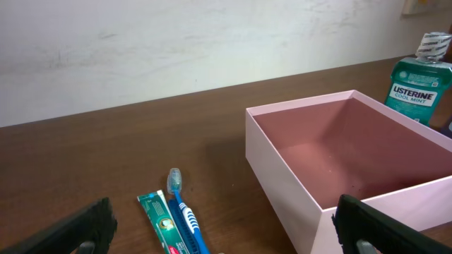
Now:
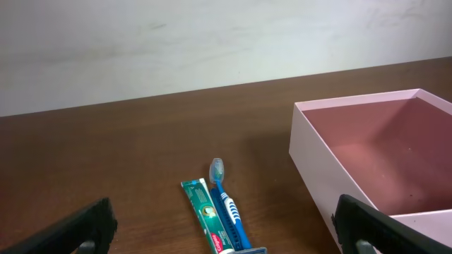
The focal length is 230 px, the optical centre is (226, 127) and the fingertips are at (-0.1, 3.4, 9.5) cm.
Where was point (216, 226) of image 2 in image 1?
[174, 238]
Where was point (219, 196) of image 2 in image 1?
[178, 207]
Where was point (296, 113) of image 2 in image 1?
[248, 118]
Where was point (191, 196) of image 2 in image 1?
[148, 210]
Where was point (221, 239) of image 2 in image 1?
[179, 251]
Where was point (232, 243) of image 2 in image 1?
[191, 253]
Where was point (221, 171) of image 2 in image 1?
[178, 181]
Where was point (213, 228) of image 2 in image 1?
[171, 241]
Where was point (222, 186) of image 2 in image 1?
[180, 196]
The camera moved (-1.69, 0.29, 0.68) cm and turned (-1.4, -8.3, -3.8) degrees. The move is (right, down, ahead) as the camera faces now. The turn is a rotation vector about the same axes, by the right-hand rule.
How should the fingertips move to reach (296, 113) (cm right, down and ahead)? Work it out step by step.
Same point in image 1: (248, 118)
Lens distortion: small
With the camera's turn undone = (248, 118) rotated by (1.4, 8.3, 3.8) degrees = (283, 115)
Parallax in x = 283 - 296 = -13 px
Pixels from centre = 283 - 226 = 57 px
Depth = (focal length · move right - pixels from centre · move ahead) / parallax = (230 · (-1.69) - 57 · 0.68) / (-13) = (-388.7 - 38.76) / (-13) = -427.46 / (-13) = 32.9 cm
Right of the camera = (x - centre x) · depth / focal length = (296 - 226) · 32.9 / 230 = 10.0 cm
Down from the camera = (y - centre y) · depth / focal length = (113 - 127) · 32.9 / 230 = -2.0 cm
Offset = (right, down, depth) - fingertips = (10.0, -2.0, 32.9) - (-0.1, 3.4, 9.5) = (10.1, -5.4, 23.4) cm
If I closed now, would that point be between the fingertips? no
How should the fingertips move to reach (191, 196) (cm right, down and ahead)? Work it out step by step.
Same point in image 1: (148, 210)
Lens distortion: small
With the camera's turn undone = (148, 210) rotated by (1.4, 8.3, 3.8) degrees = (179, 197)
Parallax in x = 179 - 191 = -12 px
Pixels from centre = 179 - 226 = -47 px
Depth = (focal length · move right - pixels from centre · move ahead) / parallax = (230 · (-1.69) - (-47) · 0.68) / (-12) = (-388.7 - (-31.96)) / (-12) = -356.74 / (-12) = 29.7 cm
Right of the camera = (x - centre x) · depth / focal length = (191 - 226) · 29.7 / 230 = -4.5 cm
Down from the camera = (y - centre y) · depth / focal length = (196 - 127) · 29.7 / 230 = 8.9 cm
Offset = (right, down, depth) - fingertips = (-4.5, 8.9, 29.7) - (-0.1, 3.4, 9.5) = (-4.4, 5.5, 20.2) cm
If I closed now, would that point be between the fingertips? no
